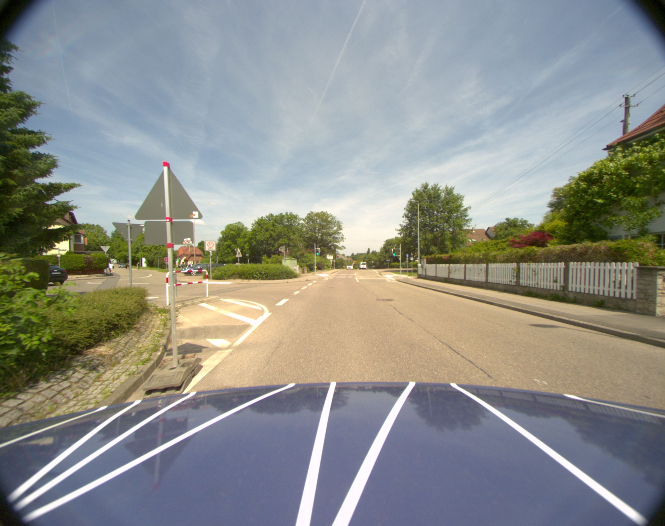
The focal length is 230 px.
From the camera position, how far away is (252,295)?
42.3 ft

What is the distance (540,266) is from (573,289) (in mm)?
1863

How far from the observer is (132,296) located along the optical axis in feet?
20.3

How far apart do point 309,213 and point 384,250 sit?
25.8 m

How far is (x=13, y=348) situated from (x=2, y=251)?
25.6 feet

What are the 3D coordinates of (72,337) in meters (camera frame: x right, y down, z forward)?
(-3.64, 1.01, 3.26)

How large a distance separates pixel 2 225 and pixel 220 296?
293 inches

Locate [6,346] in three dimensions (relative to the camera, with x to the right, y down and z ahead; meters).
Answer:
(-3.16, 0.78, 2.25)

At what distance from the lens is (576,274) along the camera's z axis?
791 cm

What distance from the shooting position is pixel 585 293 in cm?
765

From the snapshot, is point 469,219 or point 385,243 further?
point 385,243

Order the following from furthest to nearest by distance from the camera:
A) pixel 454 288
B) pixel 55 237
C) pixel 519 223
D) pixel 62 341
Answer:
pixel 519 223 → pixel 454 288 → pixel 55 237 → pixel 62 341

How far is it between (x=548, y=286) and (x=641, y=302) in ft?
9.41

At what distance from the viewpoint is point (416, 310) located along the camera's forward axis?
8.39 metres

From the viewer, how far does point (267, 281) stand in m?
20.6

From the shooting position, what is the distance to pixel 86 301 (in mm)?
5583

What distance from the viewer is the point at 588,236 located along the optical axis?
11.1m

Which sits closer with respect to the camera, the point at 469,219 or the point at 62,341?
the point at 62,341

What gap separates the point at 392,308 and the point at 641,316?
21.2 ft

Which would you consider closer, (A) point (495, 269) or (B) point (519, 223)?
(A) point (495, 269)

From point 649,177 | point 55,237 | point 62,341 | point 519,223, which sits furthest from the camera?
point 519,223

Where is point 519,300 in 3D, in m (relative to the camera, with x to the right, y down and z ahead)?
(7.94, 1.49, 9.99)

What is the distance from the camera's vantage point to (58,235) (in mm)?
8178
